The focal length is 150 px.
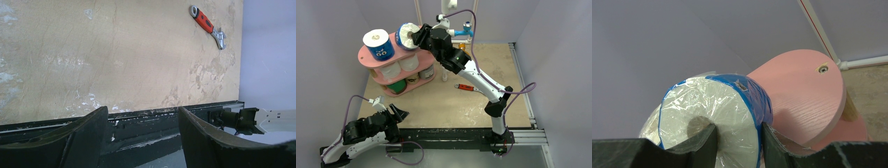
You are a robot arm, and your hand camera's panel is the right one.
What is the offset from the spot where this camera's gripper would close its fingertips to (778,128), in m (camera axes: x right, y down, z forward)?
(0.054, 0.025, 0.071)

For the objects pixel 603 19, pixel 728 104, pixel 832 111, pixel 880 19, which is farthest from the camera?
pixel 603 19

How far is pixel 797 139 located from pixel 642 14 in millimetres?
594

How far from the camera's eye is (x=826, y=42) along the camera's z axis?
0.498 meters

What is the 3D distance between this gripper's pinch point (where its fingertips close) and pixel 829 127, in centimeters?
11.1

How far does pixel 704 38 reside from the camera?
0.652m

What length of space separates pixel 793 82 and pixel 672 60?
0.469 meters

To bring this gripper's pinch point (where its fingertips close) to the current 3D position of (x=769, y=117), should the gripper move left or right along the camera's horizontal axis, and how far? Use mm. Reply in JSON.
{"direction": "right", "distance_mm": 29}

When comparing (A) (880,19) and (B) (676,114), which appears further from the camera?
(A) (880,19)

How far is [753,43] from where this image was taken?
655 millimetres

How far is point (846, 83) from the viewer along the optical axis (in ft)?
1.786

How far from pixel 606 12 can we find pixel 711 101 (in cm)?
54.1

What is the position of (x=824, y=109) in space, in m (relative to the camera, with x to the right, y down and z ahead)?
(0.102, 0.030, 0.188)

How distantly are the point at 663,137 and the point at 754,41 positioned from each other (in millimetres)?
562

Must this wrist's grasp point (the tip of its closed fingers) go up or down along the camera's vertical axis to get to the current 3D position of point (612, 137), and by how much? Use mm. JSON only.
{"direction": "down", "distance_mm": 109}

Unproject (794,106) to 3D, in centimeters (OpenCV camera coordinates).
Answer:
(7.5, 3.0, 21.8)

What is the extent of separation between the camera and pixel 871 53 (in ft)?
1.644

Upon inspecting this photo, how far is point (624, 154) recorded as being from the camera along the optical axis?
0.099 ft

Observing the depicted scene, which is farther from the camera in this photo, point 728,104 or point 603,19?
point 603,19

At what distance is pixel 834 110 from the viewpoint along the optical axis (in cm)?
17.9

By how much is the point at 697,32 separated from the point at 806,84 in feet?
1.785

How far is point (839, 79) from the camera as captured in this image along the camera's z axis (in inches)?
7.65

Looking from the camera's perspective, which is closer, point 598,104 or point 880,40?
point 598,104

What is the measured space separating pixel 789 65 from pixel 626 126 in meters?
0.490

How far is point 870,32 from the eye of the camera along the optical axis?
441mm

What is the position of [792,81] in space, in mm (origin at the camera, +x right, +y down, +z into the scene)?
(81, -7, 245)

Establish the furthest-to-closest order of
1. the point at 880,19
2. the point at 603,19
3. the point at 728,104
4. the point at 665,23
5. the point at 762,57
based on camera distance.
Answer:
the point at 762,57 > the point at 665,23 > the point at 603,19 > the point at 880,19 > the point at 728,104
